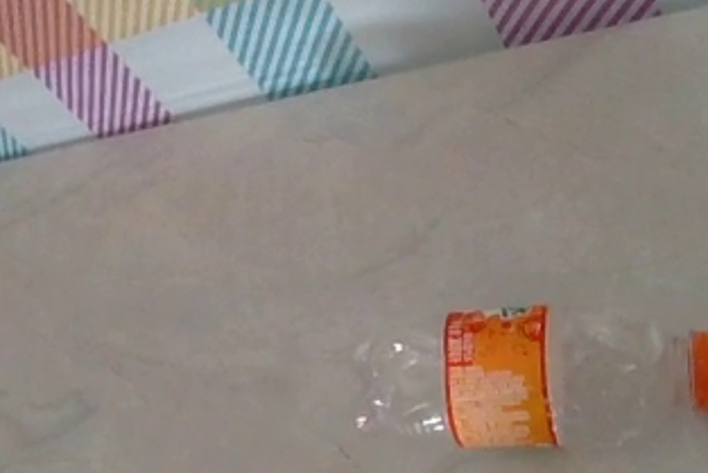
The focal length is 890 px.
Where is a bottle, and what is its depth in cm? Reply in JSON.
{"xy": [541, 374], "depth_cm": 34.8}
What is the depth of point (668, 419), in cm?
36.2
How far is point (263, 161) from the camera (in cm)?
59.5
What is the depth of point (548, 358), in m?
0.348
